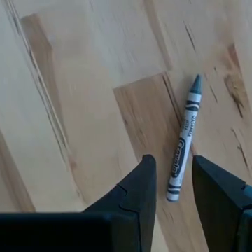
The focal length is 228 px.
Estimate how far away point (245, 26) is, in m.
0.150
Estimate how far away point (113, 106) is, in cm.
16.0
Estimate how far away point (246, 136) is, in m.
0.162
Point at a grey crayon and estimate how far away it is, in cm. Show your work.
Position in the image: (183, 140)
Endpoints: (171, 201), (199, 75)
Apparent span = √((199 - 171)² + (201 - 75)²) = 129 px
Physical span ≈ 9.2 cm
Depth = focal length · physical span / apparent span = 228 · 9.2 / 129 = 16.3 cm
